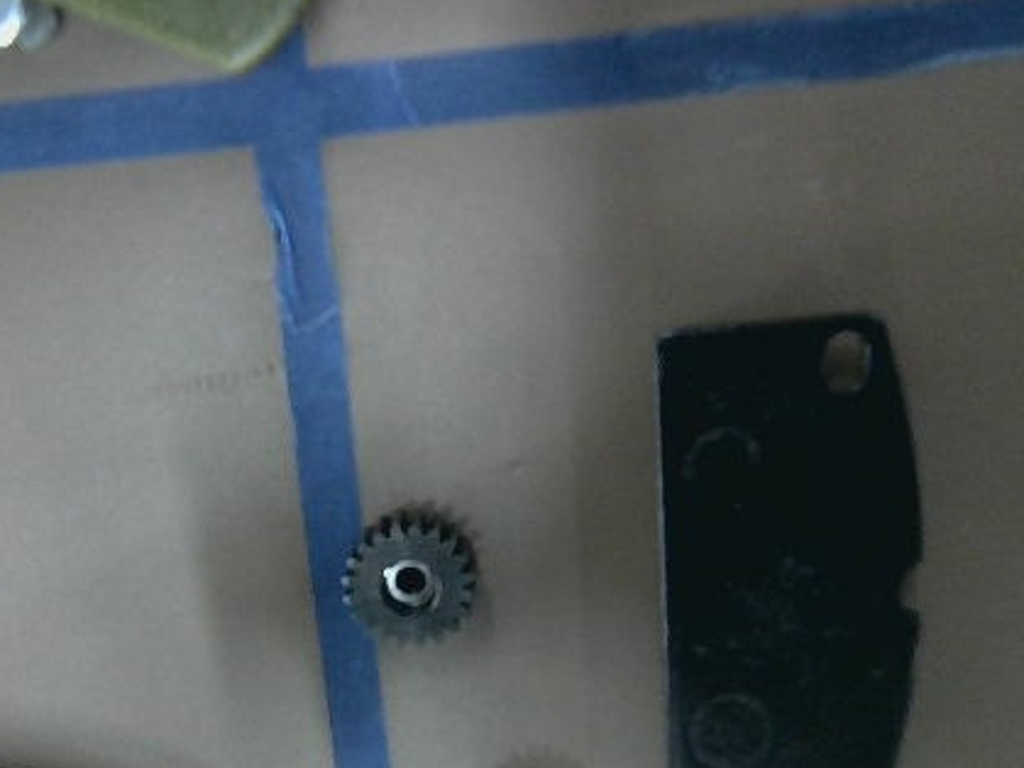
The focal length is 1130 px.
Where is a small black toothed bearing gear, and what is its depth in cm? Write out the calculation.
Pixel: (411, 578)
Endpoints: (343, 577), (475, 577)
Span in the image = 475 − 343 = 132 px
Real span ≈ 2.2 cm
Distance from the camera = focal length × real span / span in the image = 1130 × 2.2 / 132 = 18.8 cm
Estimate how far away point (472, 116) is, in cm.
17.3
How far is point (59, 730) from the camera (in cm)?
20.4
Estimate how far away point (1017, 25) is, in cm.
16.7
